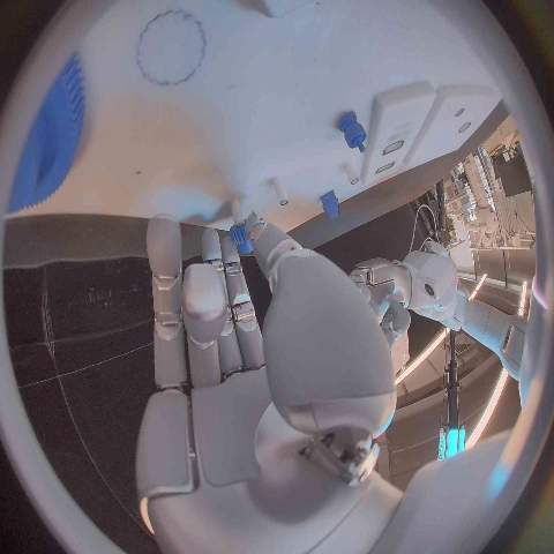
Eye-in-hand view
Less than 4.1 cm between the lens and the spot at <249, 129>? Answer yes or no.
no

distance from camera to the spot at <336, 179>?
15.5 cm

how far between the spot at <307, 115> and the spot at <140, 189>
10.6 cm

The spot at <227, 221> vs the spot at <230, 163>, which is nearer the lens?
the spot at <230, 163>

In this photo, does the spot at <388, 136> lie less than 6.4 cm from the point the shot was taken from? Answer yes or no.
no

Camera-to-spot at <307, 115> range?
7.1 cm

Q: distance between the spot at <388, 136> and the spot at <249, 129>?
11.2 cm

